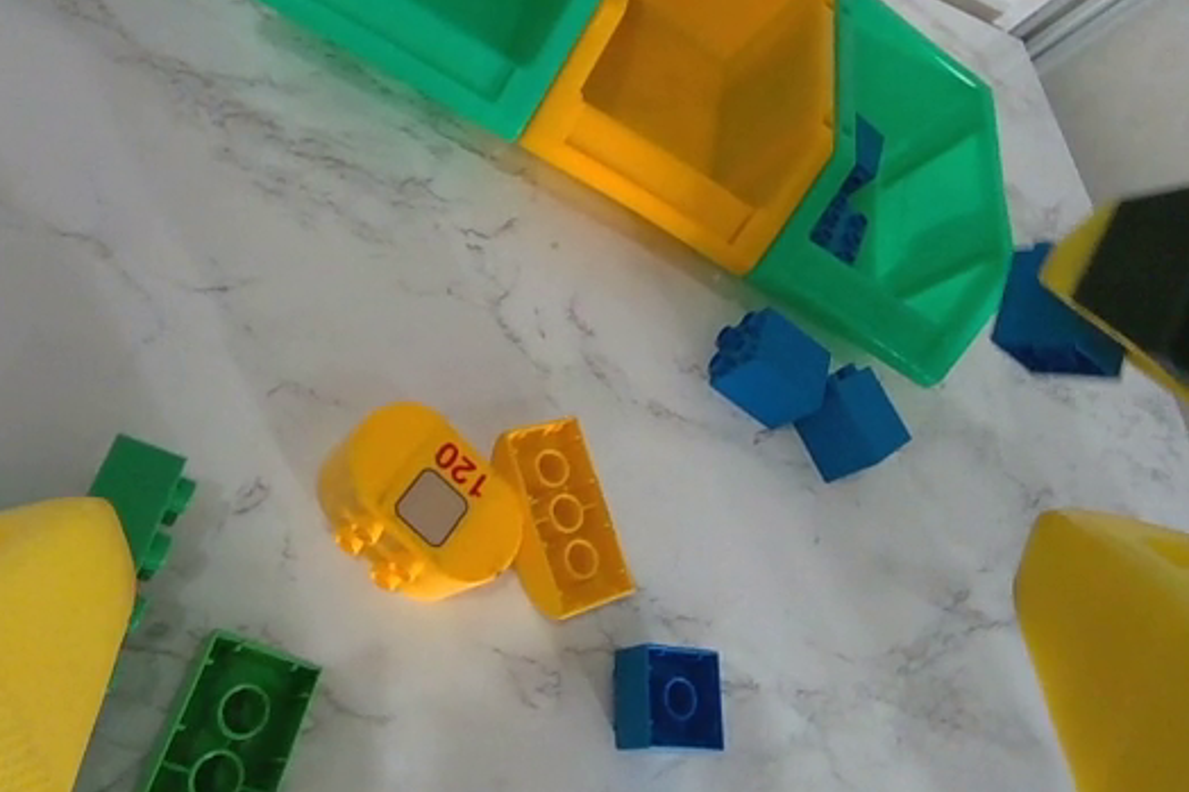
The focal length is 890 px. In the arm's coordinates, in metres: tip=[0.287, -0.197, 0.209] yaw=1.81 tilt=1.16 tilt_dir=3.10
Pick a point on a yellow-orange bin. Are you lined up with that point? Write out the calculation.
Yellow-orange bin: at (690, 103)
Going straight down, the gripper lands at: (197, 704)
Gap right in the image: about 0.188 m
Gap up in the image: about 0.307 m
Image right, in the arm's axes = (cos(yaw), sin(yaw)) = (cos(1.81), sin(1.81)) = (-0.237, 0.972)
Image up, in the arm's axes = (-sin(yaw), cos(yaw)) = (-0.972, -0.237)
Move = gap right * image right + gap up * image up = 0.188 * (-0.237, 0.972) + 0.307 * (-0.972, -0.237) = (-0.343, 0.110) m
Target = tip + move = (0.287, -0.197) + (-0.343, 0.110) = (-0.056, -0.087) m
Length of the move = sqrt((-0.343)^2 + 0.110^2) = 0.360 m
Lined up (within 0.02 m)? 0.360 >= 0.02, so no
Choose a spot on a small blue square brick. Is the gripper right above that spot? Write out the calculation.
Small blue square brick: at (856, 427)
Going straight down, the gripper lands at: (197, 704)
Gap right in the image: about 0.246 m
Gap up in the image: about 0.126 m
Image right, in the arm's axes = (cos(yaw), sin(yaw)) = (cos(1.81), sin(1.81)) = (-0.237, 0.972)
Image up, in the arm's axes = (-sin(yaw), cos(yaw)) = (-0.972, -0.237)
Move = gap right * image right + gap up * image up = 0.246 * (-0.237, 0.972) + 0.126 * (-0.972, -0.237) = (-0.181, 0.209) m
Target = tip + move = (0.287, -0.197) + (-0.181, 0.209) = (0.106, 0.012) m
Length of the move = sqrt((-0.181)^2 + 0.209^2) = 0.276 m
Lined up (within 0.02 m)? 0.276 >= 0.02, so no
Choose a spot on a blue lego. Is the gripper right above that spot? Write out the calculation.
Blue lego: at (665, 686)
Going straight down, the gripper lands at: (197, 704)
Gap right in the image: about 0.147 m
Gap up in the image: about 0.016 m
Image right, in the arm's axes = (cos(yaw), sin(yaw)) = (cos(1.81), sin(1.81)) = (-0.237, 0.972)
Image up, in the arm's axes = (-sin(yaw), cos(yaw)) = (-0.972, -0.237)
Move = gap right * image right + gap up * image up = 0.147 * (-0.237, 0.972) + 0.016 * (-0.972, -0.237) = (-0.050, 0.139) m
Target = tip + move = (0.287, -0.197) + (-0.050, 0.139) = (0.237, -0.058) m
Length of the move = sqrt((-0.050)^2 + 0.139^2) = 0.148 m
Lined up (within 0.02 m)? 0.148 >= 0.02, so no
